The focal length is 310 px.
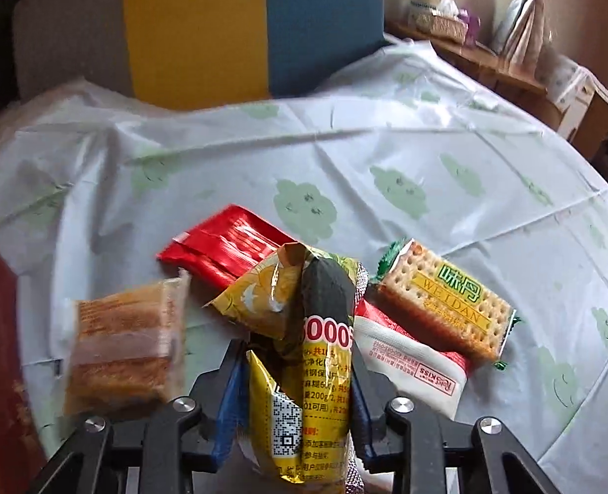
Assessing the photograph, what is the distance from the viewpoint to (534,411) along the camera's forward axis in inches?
5.28

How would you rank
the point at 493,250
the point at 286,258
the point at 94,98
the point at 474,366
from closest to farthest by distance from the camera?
the point at 286,258 < the point at 474,366 < the point at 493,250 < the point at 94,98

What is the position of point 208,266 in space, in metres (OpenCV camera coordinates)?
(-0.054, 0.011, 0.168)

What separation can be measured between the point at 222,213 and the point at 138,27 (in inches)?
29.31

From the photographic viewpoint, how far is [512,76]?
0.73 metres

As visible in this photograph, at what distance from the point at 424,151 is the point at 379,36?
0.71m

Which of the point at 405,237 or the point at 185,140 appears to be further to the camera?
the point at 185,140

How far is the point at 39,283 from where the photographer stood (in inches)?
6.16

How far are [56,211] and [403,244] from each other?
0.29 meters

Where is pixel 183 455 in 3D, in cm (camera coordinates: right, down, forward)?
(-2.9, 5.0, 5.6)

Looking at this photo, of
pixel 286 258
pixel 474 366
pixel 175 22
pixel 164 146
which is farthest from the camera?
pixel 175 22

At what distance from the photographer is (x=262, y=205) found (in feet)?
0.73

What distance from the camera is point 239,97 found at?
2.530 ft

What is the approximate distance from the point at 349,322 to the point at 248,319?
1.57 inches

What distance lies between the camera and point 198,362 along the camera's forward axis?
14.4cm

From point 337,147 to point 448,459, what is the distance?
0.893 ft

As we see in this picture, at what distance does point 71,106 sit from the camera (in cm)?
36.3

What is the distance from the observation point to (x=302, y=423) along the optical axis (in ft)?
0.27

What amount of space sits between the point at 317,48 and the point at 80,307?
86.6cm

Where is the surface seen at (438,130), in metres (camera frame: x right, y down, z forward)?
(0.175, -0.153, 0.348)

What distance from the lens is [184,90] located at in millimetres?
703

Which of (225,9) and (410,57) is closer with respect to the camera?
(225,9)

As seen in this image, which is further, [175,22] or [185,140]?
[175,22]
